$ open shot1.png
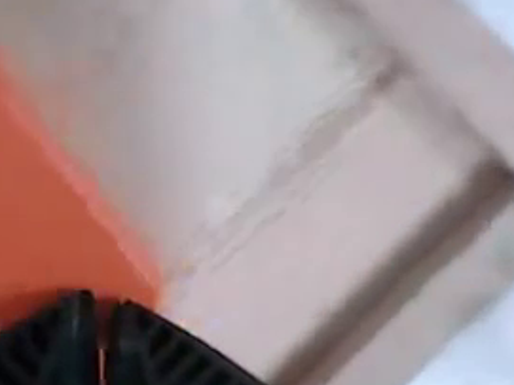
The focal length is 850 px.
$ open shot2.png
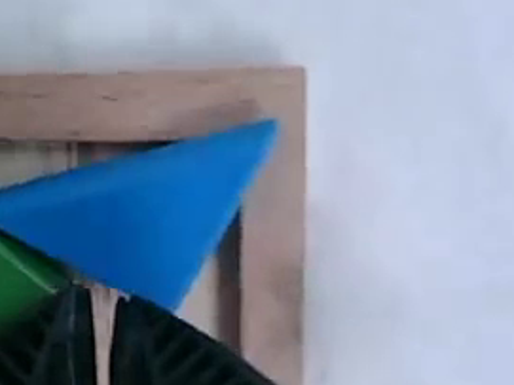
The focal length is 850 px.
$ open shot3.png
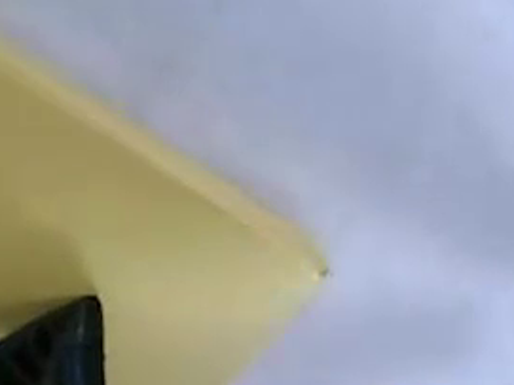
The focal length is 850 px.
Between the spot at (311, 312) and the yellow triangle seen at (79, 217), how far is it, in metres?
0.037 metres

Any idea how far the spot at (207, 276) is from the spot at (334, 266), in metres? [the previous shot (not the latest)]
0.020 metres

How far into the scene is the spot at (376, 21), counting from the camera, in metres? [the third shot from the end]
0.127 metres

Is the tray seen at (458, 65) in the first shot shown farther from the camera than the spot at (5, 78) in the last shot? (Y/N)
Y

